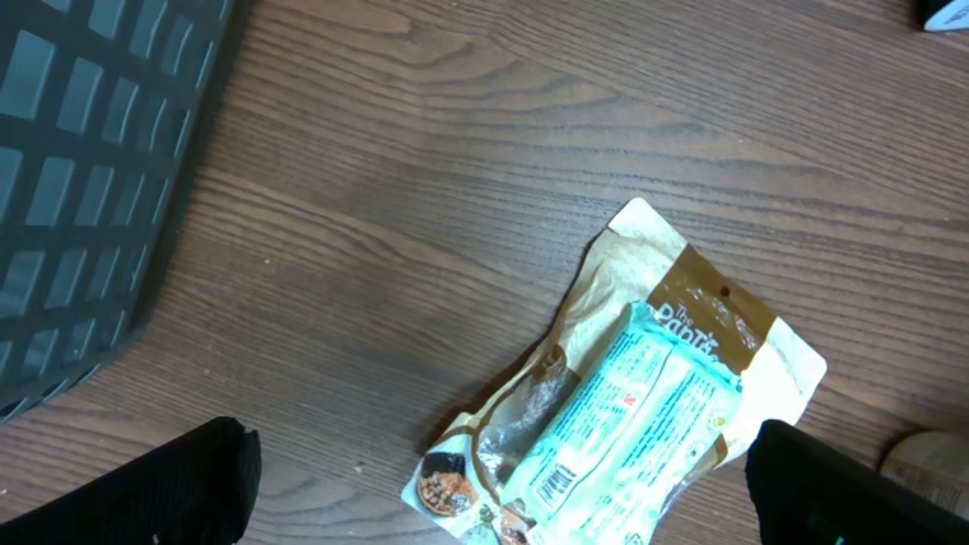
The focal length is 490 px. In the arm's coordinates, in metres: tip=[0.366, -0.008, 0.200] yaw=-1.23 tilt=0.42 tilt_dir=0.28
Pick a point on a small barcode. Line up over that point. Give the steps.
Small barcode: at (556, 485)
Going straight down, the gripper lands at: (474, 316)
Error right in the picture ≈ 0.043 m
Error up in the picture ≈ -0.081 m
Picture right, in the arm's axes = (cos(yaw), sin(yaw)) = (cos(-1.23), sin(-1.23)) = (0.334, -0.942)
Picture up, in the arm's axes = (-sin(yaw), cos(yaw)) = (0.942, 0.334)
Move = error right × picture right + error up × picture up = 0.043 × (0.334, -0.942) + (-0.081) × (0.942, 0.334) = (-0.062, -0.068) m
Goal = tip + move = (0.366, -0.008) + (-0.062, -0.068) = (0.304, -0.076) m
Distance to move = √((-0.062)² + (-0.068)²) = 0.092 m
Lined up to begin with (within 0.02 m)? 0.092 ≥ 0.02, so no
